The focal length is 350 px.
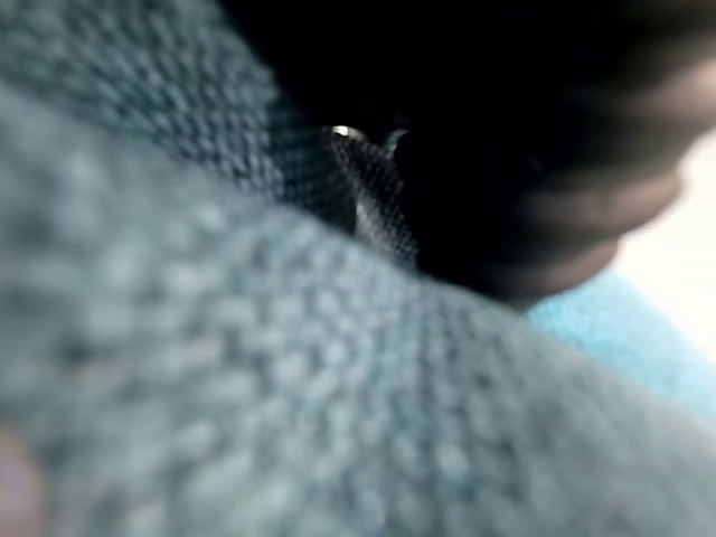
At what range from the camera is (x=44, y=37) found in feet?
0.146

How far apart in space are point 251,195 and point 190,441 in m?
0.040

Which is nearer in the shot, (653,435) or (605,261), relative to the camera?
(653,435)

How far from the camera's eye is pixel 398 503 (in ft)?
0.129

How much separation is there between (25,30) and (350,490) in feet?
0.228

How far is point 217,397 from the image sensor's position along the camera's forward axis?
4.2cm

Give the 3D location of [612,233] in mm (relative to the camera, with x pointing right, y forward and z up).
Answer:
(40, 56, 9)

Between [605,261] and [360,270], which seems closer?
[360,270]

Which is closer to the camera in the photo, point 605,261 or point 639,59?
point 639,59

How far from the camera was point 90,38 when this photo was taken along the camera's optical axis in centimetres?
4.7

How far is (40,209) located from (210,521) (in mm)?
39

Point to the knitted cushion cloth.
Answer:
[280, 368]

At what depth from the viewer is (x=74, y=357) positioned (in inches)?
1.54

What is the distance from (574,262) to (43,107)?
8.0 centimetres

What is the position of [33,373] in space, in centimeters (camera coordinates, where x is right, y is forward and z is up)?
(-3.6, 3.8, -0.9)

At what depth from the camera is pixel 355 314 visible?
0.168 ft

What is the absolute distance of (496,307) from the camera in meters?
0.068

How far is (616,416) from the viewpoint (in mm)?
40
